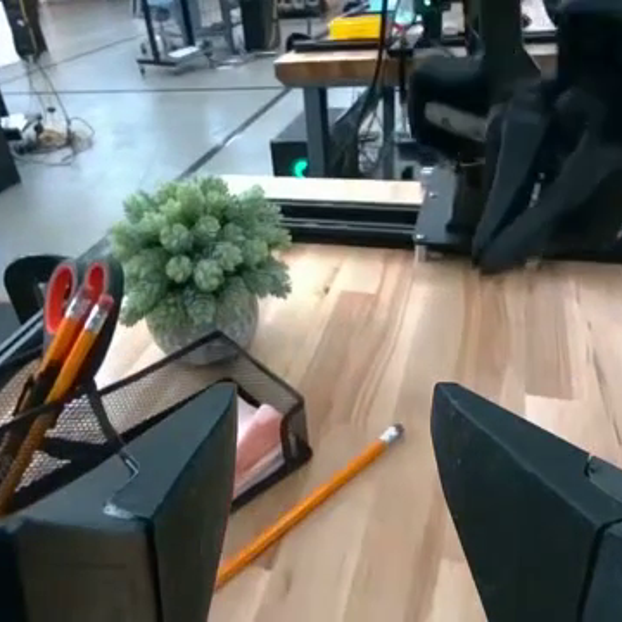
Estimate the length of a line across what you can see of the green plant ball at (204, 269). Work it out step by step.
Real size ≈ 10.4 cm
Opposite edges: (191, 180), (212, 322)
Apparent size = √((212 − 191)² + (322 − 180)²) = 144 px
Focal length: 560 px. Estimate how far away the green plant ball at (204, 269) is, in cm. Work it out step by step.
Depth = focal length × real size / apparent size = 560 × 10.4 / 144 = 40.4 cm
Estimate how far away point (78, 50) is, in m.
5.594
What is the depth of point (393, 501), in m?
0.345
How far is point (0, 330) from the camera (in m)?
2.092
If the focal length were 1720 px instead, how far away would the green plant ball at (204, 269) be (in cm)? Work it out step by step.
Depth = focal length × real size / apparent size = 1720 × 10.4 / 144 = 124.2 cm
